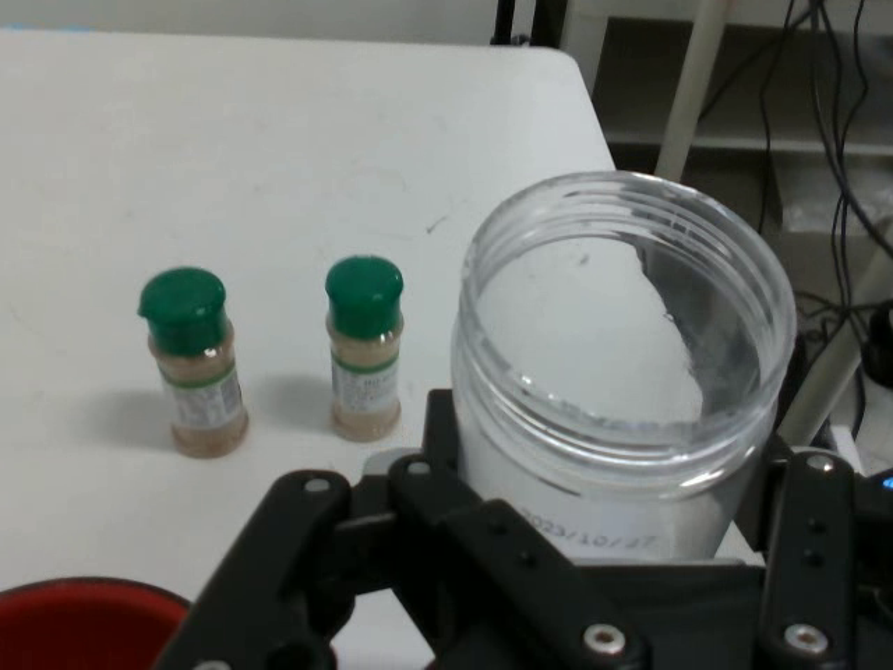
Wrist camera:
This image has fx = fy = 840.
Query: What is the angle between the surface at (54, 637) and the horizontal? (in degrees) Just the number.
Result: 72
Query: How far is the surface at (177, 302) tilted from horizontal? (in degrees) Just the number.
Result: 5
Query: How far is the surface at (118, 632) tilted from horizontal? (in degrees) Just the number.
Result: 70
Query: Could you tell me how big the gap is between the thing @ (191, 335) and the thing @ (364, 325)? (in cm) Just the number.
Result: 4
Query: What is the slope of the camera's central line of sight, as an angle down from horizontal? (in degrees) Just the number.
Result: 46
